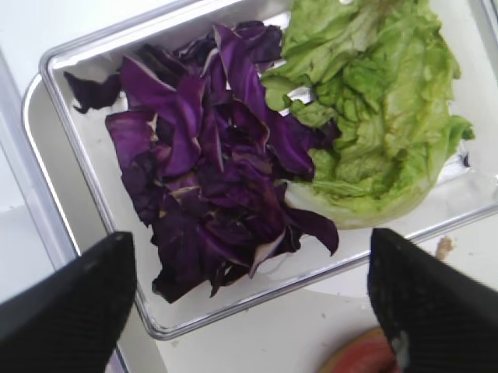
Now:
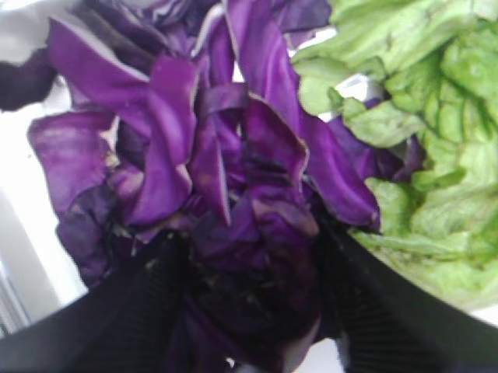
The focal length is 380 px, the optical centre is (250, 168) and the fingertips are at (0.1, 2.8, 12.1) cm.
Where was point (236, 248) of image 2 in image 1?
[227, 189]
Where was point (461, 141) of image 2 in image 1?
[357, 120]
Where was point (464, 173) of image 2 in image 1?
[358, 137]
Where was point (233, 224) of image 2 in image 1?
[225, 172]
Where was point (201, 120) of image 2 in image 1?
[206, 111]
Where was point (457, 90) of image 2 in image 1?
[351, 91]
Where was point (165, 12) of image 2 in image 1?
[185, 52]
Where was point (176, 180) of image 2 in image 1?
[191, 148]
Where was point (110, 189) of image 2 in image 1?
[152, 155]
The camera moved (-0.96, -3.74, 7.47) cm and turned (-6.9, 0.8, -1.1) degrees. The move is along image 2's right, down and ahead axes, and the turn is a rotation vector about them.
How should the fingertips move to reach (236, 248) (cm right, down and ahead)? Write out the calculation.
Match in image 1: (227, 189)
Lens distortion: small
Corrected for the turn = (227, 189) rotated by (6.9, -0.8, 1.1) degrees = (222, 143)
Shift in y = 143 − 248 = -105 px
Pixels from centre = 143 − 168 = -25 px
Depth = (focal length × move down − pixels from centre × move ahead) / shift = (380 × (-3.74) − (-25) × 7.47) / (-105) = (-1421.2 − (-186.75)) / (-105) = -1234.45 / (-105) = 11.8 cm
Right of the camera = (x − centre x) × depth / focal length = (236 − 250) × 11.8 / 380 = -0.4 cm
Down from the camera = (y − centre y) × depth / focal length = (248 − 168) × 11.8 / 380 = 2.5 cm
From the fingertips = (right, down, depth) − fingertips = (-0.4, 2.5, 11.8) − (0.1, 2.8, 12.1) = (-0.5, -0.3, -0.3) cm
Between the fingers? yes
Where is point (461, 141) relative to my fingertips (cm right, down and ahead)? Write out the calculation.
Match in image 1: (357, 120)
Lens distortion: small
Corrected for the turn = (357, 120) rotated by (6.9, -0.8, 1.1) degrees = (355, 75)
Shift in x = 355 − 461 = -106 px
Pixels from centre = 355 − 250 = 105 px
Depth = (focal length × move right − pixels from centre × move ahead) / shift = (380 × (-0.96) − 105 × 7.47) / (-106) = (-364.8 − 784.35) / (-106) = -1149.15 / (-106) = 10.8 cm
Right of the camera = (x − centre x) × depth / focal length = (461 − 250) × 10.8 / 380 = 6.0 cm
Down from the camera = (y − centre y) × depth / focal length = (141 − 168) × 10.8 / 380 = -0.8 cm
From the fingertips = (right, down, depth) − fingertips = (6.0, -0.8, 10.8) − (0.1, 2.8, 12.1) = (5.9, -3.6, -1.3) cm
Between the fingers? no
